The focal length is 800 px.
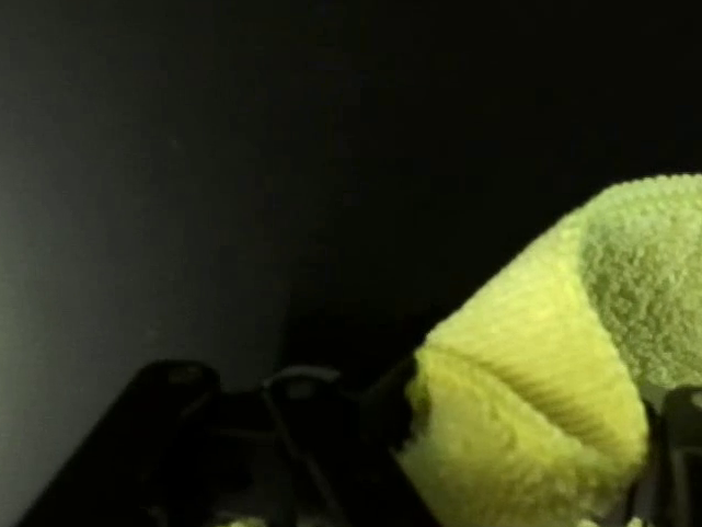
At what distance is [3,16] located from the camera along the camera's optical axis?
0.156 metres

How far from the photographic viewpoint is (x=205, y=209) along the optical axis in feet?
0.537

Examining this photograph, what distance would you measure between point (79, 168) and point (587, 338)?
0.103m

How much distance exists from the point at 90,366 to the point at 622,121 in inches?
4.73

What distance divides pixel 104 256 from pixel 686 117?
0.121 metres

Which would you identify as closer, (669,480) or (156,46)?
(669,480)

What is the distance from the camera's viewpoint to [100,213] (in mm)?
162

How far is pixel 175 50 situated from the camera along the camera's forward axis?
0.159 meters

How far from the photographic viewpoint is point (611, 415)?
0.127 metres

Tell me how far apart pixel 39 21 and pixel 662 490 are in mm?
137

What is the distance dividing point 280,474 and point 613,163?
0.311ft

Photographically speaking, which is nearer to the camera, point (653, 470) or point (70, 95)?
point (653, 470)

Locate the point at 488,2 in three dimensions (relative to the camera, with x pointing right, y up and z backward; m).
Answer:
(0.027, 0.052, -0.161)

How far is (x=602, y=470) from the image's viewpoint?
102mm

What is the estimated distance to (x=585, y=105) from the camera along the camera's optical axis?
16.5 cm

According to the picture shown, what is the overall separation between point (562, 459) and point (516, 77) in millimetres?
86

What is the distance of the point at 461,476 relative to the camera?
10.0cm

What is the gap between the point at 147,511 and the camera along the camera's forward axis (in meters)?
0.096

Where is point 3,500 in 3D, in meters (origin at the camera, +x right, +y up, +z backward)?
(-0.075, -0.051, -0.169)

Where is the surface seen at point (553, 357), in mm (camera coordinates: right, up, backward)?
(33, -15, -135)

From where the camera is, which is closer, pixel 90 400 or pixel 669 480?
pixel 669 480
